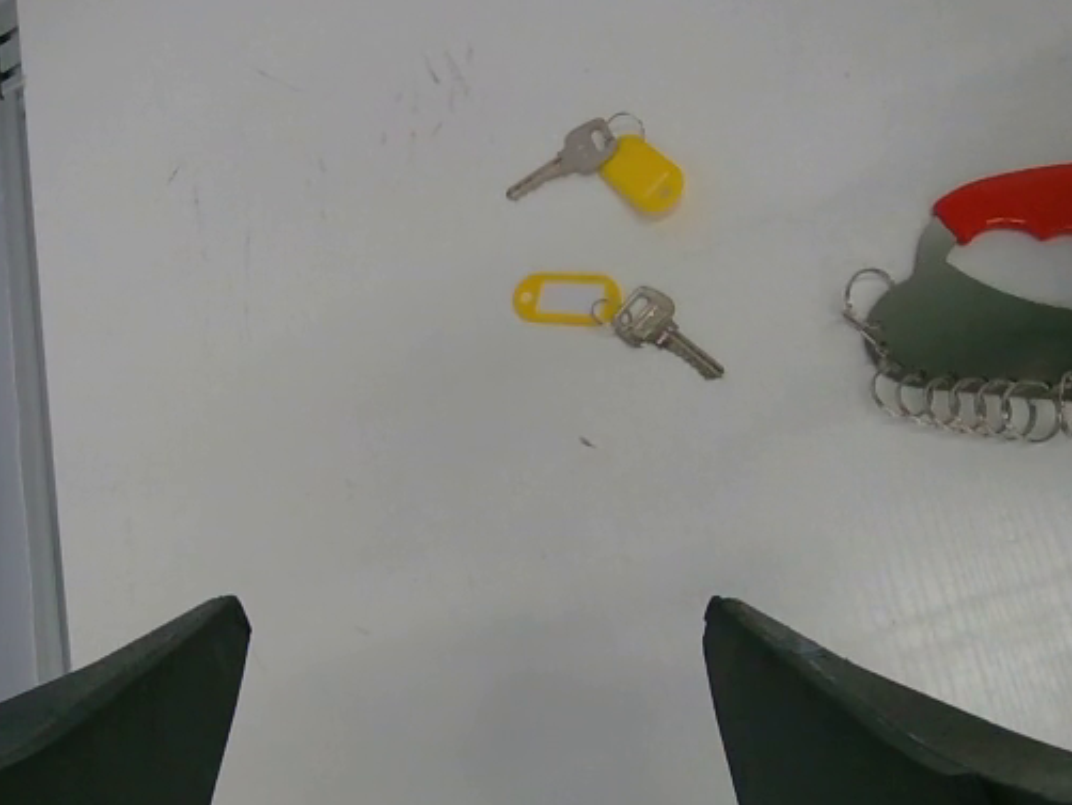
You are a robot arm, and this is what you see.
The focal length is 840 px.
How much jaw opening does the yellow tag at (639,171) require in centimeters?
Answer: About 2.3 cm.
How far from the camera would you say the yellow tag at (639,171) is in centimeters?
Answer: About 35.5 cm.
